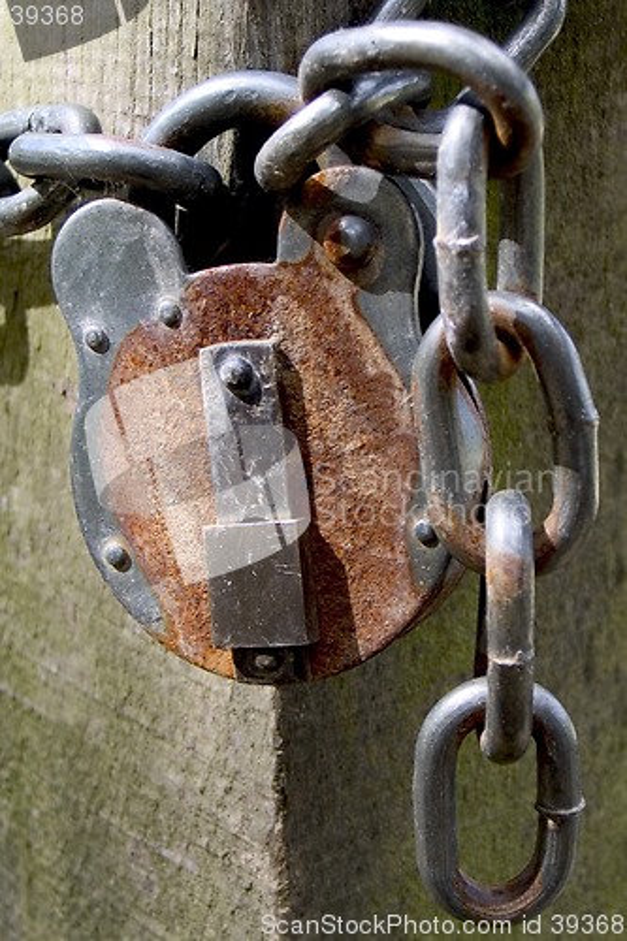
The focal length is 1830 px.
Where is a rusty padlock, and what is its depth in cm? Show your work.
Position in the image: (257, 430)
Endpoints: (238, 264), (287, 678)
Apparent span = √((287 − 238)² + (678 − 264)²) = 417 px
True span ≈ 7.6 cm
Distance = focal length × true span ÷ apparent span = 1830 × 7.6 ÷ 417 = 33.4 cm
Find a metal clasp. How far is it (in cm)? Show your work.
Position in the image: (253, 503)
Endpoints: (241, 341), (268, 646)
Apparent span = √((268 − 241)² + (646 − 341)²) = 306 px
True span ≈ 5.6 cm
Distance = focal length × true span ÷ apparent span = 1830 × 5.6 ÷ 306 = 33.5 cm
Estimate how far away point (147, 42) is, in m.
0.359
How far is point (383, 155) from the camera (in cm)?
30.8
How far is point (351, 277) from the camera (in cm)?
32.5
